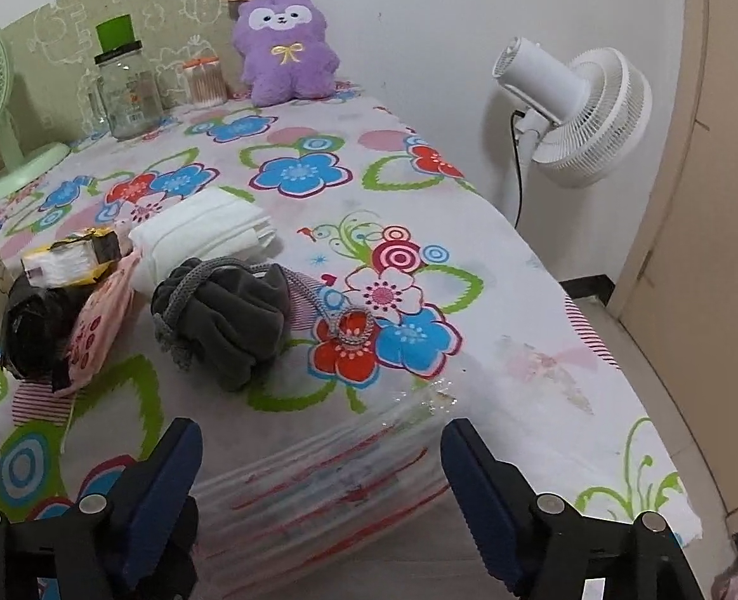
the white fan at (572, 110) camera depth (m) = 0.535
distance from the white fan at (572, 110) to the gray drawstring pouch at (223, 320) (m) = 0.648
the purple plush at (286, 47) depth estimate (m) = 0.445
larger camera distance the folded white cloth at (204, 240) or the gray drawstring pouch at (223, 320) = folded white cloth
